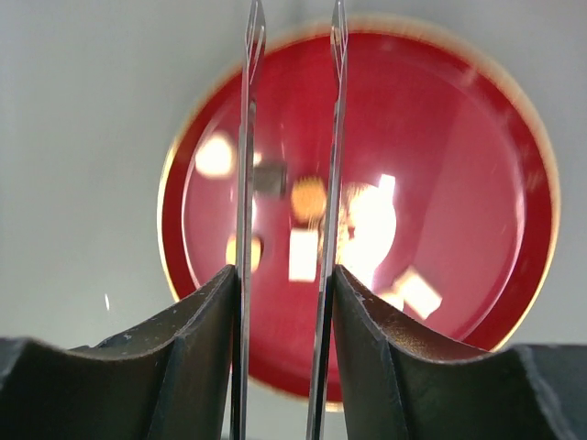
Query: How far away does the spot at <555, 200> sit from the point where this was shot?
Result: 261 millimeters
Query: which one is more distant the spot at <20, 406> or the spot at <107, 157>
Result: the spot at <107, 157>
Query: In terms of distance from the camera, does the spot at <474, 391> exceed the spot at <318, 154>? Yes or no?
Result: no
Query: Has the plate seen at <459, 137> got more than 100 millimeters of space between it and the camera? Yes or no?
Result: yes
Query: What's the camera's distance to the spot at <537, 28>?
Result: 261 millimeters
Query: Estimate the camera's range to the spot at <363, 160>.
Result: 285 millimeters
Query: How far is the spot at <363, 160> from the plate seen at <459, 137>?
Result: 76 millimeters
